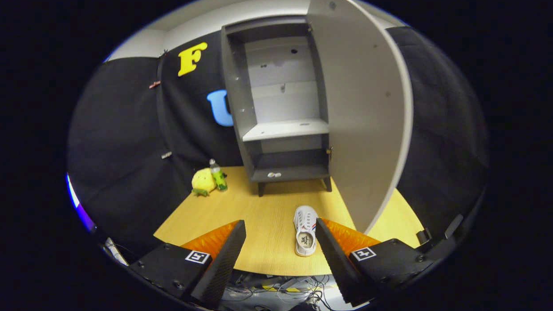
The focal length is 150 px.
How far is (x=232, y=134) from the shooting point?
92.0 centimetres

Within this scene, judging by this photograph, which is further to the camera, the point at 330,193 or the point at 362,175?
the point at 330,193

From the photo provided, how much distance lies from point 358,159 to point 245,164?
420 mm

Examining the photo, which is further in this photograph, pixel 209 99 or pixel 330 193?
pixel 209 99

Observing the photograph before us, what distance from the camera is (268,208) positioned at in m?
0.596

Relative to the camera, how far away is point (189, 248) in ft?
0.240

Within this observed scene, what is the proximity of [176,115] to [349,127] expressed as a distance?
106.1cm

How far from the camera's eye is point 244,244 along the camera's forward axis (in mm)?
423

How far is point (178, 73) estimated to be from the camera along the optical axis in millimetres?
720

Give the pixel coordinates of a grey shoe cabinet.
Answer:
(279,106)

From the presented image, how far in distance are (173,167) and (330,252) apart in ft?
4.075

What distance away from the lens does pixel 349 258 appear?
0.062m

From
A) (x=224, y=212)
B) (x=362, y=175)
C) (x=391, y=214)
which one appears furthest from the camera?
(x=224, y=212)

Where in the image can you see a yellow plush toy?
[202,181]

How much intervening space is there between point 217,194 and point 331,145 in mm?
638

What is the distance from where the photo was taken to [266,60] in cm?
63.1

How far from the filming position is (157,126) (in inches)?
31.91

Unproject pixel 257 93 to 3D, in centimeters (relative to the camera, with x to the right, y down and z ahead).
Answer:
(-10.6, -38.6, 72.3)

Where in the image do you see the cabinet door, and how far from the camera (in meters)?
[366, 110], 0.239 meters

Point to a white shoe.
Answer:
(305, 230)

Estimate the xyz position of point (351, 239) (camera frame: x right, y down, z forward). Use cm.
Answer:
(6.0, 7.7, 8.7)
